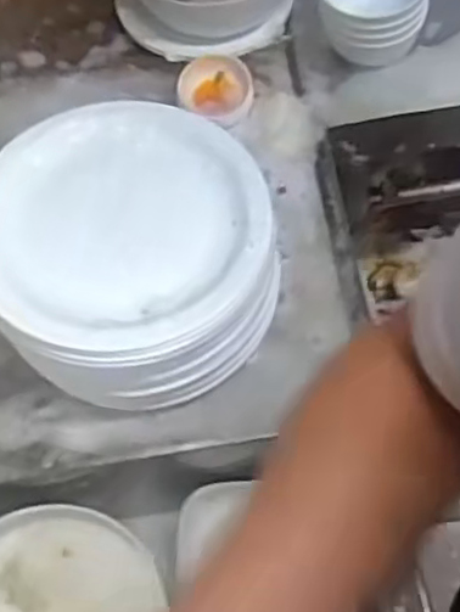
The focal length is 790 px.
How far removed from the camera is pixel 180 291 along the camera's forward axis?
1.941ft

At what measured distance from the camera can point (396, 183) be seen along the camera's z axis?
0.91 m

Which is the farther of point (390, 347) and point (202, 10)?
point (202, 10)

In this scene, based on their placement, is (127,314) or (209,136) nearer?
(127,314)

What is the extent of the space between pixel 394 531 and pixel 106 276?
281 millimetres

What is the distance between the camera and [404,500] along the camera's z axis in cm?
45.5

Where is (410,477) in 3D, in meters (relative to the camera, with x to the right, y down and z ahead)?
(0.101, 0.095, 0.453)

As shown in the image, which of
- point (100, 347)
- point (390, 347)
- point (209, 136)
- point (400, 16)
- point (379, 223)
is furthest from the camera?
point (379, 223)

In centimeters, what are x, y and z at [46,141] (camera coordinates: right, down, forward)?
(-15.3, -13.8, 66.3)

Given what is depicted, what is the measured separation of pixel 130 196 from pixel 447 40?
1.309 ft

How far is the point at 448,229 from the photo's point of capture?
1138 mm

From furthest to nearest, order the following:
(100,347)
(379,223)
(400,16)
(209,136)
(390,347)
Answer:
(379,223) > (400,16) > (209,136) > (100,347) > (390,347)

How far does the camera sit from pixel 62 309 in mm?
581

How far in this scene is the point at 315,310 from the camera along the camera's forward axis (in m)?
0.71

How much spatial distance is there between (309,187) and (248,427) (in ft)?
0.77

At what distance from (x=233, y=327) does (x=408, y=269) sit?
1.860 ft

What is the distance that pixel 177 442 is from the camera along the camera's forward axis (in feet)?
2.17

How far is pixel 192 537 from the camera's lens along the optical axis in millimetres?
722

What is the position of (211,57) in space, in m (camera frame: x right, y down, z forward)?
(-0.020, -0.254, 0.795)

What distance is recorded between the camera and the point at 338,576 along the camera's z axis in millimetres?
448

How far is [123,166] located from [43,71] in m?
0.26

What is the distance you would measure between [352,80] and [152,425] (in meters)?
0.39

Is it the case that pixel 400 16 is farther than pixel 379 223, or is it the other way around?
pixel 379 223
